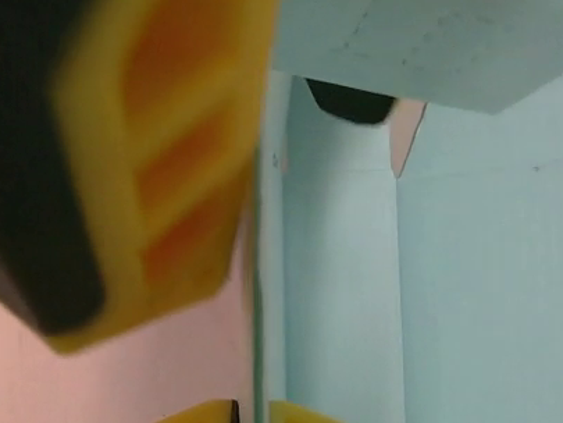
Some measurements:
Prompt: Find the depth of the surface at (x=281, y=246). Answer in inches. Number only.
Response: 8.3

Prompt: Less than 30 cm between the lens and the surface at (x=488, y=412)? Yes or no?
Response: yes

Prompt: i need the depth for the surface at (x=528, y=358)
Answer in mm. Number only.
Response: 160

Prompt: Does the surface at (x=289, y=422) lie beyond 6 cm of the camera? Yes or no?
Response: yes

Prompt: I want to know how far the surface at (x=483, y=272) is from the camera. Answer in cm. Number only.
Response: 17.0

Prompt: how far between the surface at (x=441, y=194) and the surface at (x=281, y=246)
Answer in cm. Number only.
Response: 6.3

